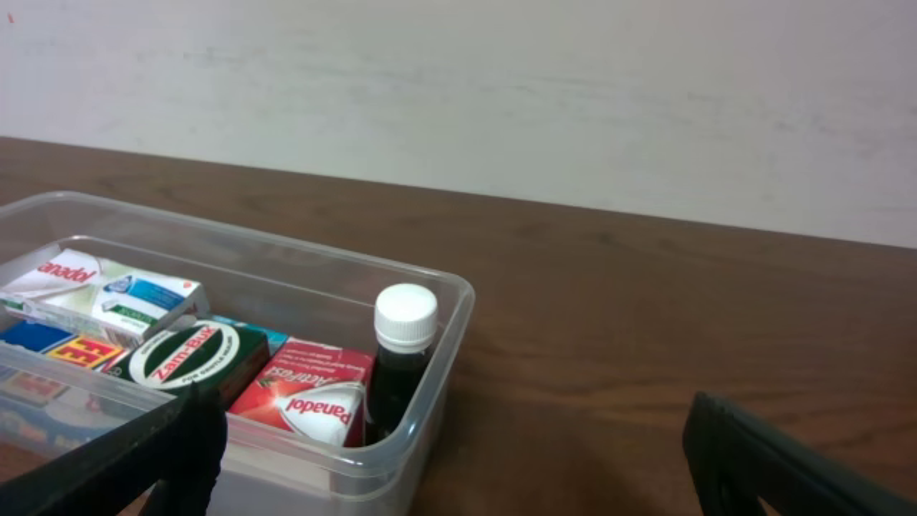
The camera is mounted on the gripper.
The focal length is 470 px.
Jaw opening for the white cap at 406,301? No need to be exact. approximately 28 millimetres
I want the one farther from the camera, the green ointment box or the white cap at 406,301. the green ointment box
